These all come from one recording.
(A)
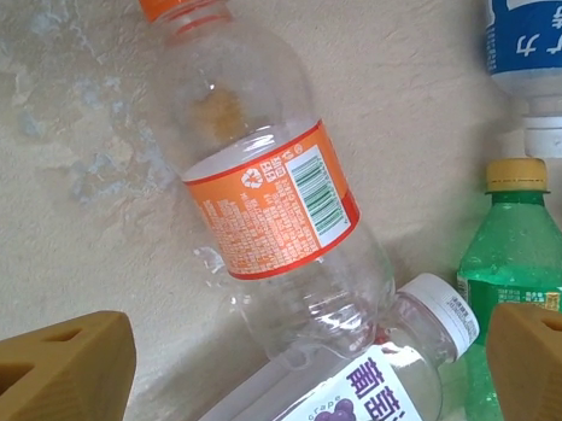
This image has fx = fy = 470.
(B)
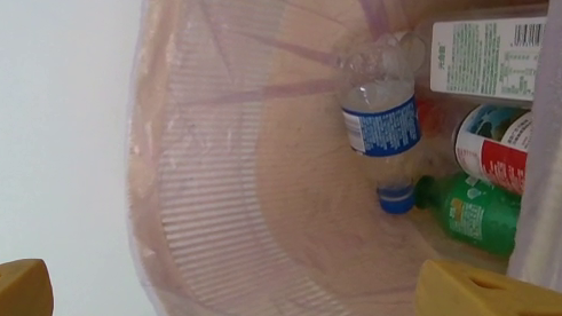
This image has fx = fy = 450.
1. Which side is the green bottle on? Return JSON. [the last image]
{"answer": "right"}
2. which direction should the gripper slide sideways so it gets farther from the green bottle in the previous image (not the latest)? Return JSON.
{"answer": "left"}
